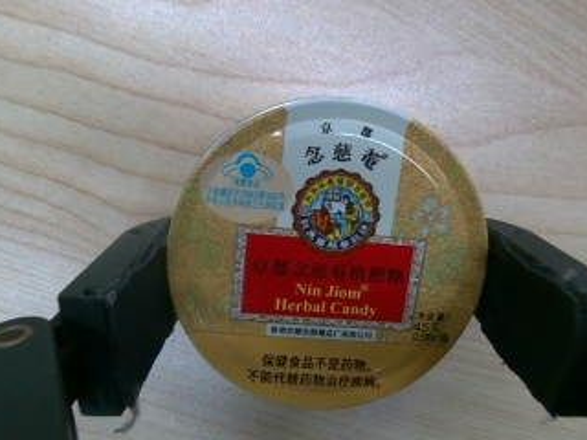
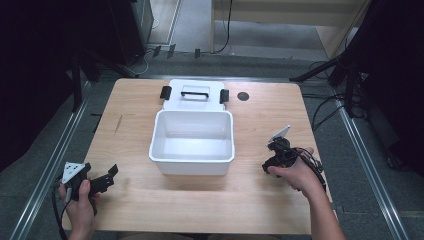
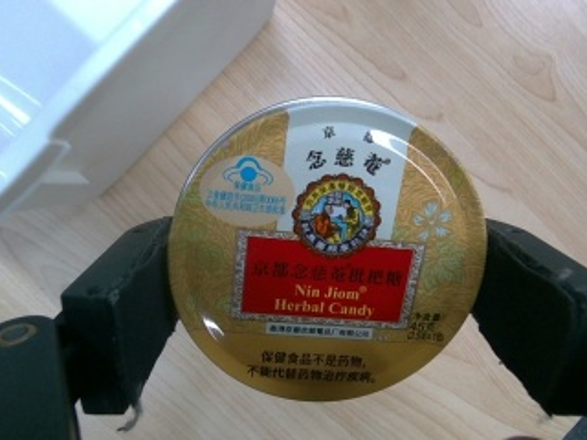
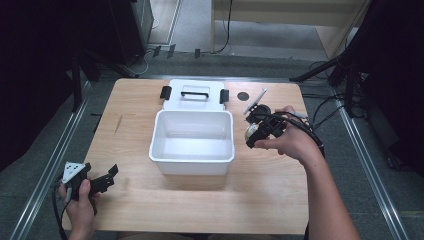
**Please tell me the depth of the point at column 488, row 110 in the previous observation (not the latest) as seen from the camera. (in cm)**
24.5 cm.

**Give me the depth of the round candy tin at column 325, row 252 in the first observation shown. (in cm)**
7.4 cm.

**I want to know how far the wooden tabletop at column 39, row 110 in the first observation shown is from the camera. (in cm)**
9.6 cm.

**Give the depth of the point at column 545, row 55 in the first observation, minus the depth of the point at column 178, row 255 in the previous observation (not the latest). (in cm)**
3.0 cm.

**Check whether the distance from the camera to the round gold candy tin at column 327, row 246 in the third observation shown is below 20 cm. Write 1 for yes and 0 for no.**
1

